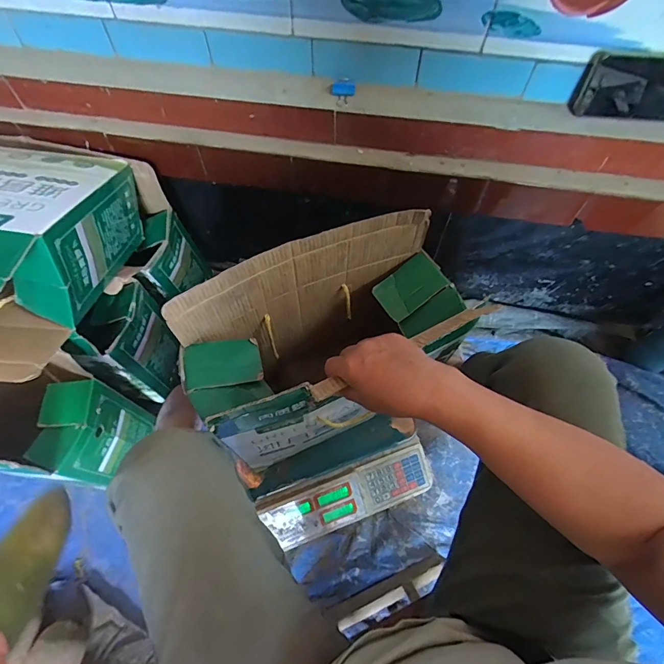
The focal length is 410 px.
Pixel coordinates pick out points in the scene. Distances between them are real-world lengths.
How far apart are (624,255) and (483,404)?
57.4 cm

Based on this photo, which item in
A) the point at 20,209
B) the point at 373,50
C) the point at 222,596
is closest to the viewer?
the point at 222,596

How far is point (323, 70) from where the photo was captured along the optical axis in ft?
1.84

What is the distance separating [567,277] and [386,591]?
0.68 meters

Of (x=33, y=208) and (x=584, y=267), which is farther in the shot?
(x=584, y=267)

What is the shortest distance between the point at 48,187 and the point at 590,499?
682 mm

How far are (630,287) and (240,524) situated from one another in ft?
2.77

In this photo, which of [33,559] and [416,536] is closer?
[33,559]

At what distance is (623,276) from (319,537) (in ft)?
2.45

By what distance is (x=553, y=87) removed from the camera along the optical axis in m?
0.52

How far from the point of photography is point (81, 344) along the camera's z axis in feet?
1.87

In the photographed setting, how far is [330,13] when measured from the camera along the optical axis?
495 millimetres

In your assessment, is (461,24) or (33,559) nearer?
(33,559)

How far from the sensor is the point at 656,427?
0.82 metres

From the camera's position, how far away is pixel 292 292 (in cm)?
55.4

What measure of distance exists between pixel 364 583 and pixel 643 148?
77.6cm

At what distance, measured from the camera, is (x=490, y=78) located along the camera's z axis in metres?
0.53

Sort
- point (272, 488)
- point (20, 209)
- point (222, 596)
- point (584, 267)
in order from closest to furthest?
point (222, 596) → point (20, 209) → point (272, 488) → point (584, 267)

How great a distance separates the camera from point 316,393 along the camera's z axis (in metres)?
0.41

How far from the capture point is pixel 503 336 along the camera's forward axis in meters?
0.92

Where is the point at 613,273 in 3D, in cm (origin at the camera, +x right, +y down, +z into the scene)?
(53.8, -11.2, 78.3)

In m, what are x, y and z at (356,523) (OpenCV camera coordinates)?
(0.045, 0.351, 0.750)

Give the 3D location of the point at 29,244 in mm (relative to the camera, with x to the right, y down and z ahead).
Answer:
(-322, -93, 435)
